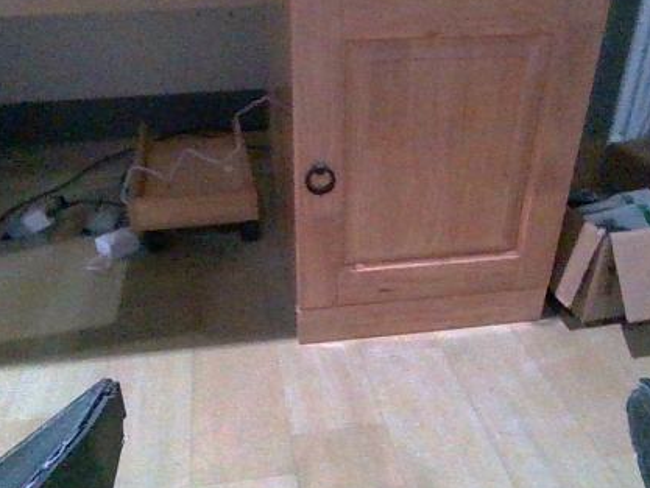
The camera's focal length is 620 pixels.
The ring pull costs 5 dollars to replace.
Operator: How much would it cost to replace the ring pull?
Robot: 5 dollars
Operator: What depth would a depth sensor at the camera report for pixel [432, 374]? Tell me briefly.
Robot: Pixel [432, 374] appears at a camera distance of 92.8 cm.
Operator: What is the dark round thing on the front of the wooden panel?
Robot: It is a ring-shaped pull handle.
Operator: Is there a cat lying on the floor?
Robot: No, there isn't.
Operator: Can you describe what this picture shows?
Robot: It shows a wooden cupboard on a pale wood-look floor, with a low wheeled stand and cables in the shadows to the left and an open cardboard box to the right.
